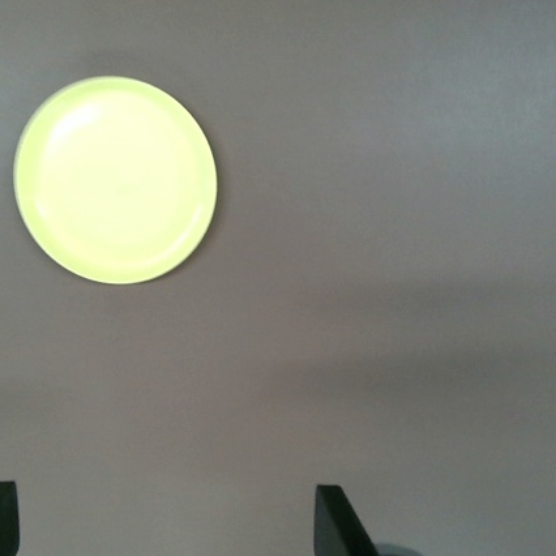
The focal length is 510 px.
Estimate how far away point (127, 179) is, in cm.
47.1
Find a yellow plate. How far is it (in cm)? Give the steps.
Location: (116, 174)
Edges: (115, 77), (115, 282)
Size in pixels = 282 − 77 = 205 px
Real size ≈ 18.5 cm
Distance = focal length × real size / size in pixels = 510 × 18.5 / 205 = 46.0 cm
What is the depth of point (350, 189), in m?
0.479
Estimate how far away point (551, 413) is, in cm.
53.1
